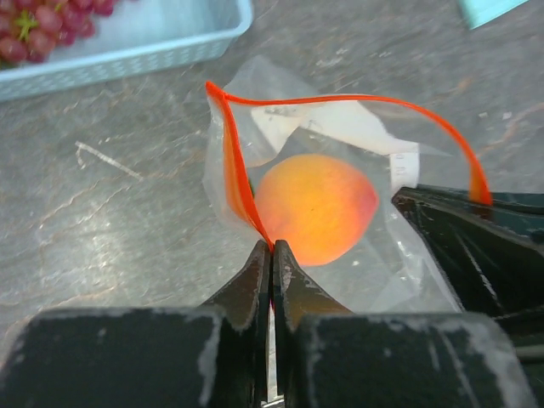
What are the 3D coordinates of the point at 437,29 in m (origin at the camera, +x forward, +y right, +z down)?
(0.438, 0.214, -0.232)

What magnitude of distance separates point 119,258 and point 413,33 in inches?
17.60

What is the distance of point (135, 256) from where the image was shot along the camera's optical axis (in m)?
0.343

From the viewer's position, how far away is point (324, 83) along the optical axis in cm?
39.4

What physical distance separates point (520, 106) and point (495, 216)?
0.468 m

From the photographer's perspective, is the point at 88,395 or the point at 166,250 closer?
the point at 88,395

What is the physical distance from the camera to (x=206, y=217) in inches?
14.29

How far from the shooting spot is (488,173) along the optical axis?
19.10 inches

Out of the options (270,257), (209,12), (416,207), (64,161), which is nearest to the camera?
(270,257)

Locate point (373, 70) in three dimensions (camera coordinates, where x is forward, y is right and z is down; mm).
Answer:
(413, 120, -166)

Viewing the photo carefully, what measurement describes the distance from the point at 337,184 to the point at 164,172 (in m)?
0.214

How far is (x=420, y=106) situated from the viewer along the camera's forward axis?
0.438 meters

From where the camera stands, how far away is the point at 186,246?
35.9 centimetres

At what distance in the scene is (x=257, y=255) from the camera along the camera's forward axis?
0.401 feet

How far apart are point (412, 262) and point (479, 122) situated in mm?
224

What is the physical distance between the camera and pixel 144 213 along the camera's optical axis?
0.343 m

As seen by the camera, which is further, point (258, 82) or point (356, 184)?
point (258, 82)

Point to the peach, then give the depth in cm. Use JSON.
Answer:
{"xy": [314, 206], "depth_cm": 19.3}
